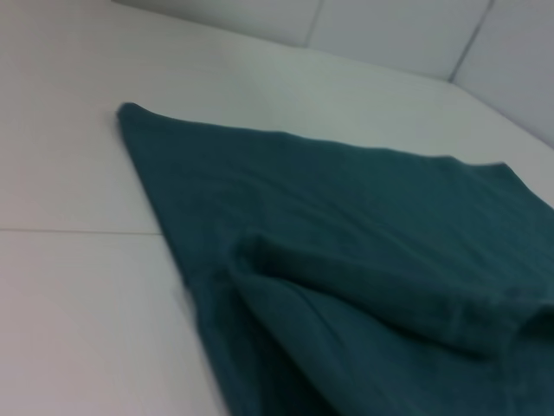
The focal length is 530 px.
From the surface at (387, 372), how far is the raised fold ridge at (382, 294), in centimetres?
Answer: Approximately 4.6 centimetres.
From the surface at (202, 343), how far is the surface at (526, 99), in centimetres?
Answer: Approximately 93.1 centimetres.
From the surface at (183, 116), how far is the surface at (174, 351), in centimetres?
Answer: Approximately 30.8 centimetres.
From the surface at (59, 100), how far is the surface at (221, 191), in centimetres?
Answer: Approximately 17.2 centimetres.
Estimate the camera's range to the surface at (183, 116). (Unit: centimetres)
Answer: The camera is 52.7 centimetres from the surface at (183, 116).
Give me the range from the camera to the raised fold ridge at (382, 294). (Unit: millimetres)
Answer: The camera is 325 millimetres from the raised fold ridge at (382, 294).
